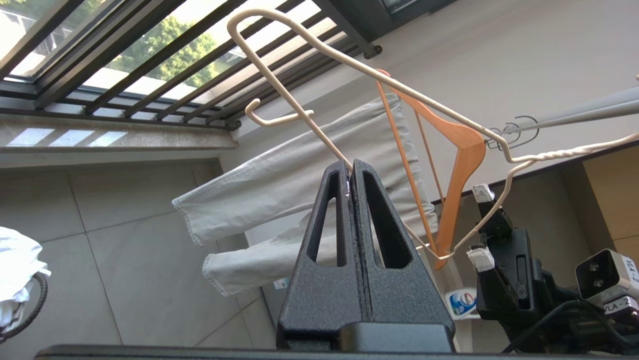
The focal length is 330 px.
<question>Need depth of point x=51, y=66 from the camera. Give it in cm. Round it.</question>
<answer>Roughly 89 cm.</answer>
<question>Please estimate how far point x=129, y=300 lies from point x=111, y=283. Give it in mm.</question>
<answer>Roughly 103 mm.</answer>
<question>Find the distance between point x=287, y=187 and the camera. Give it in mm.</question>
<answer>Roughly 1004 mm.</answer>
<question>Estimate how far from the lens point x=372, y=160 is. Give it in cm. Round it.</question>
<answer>Roughly 88 cm.</answer>
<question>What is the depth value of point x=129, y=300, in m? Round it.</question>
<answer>Roughly 1.32 m.</answer>
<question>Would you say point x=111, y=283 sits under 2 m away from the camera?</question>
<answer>Yes.</answer>
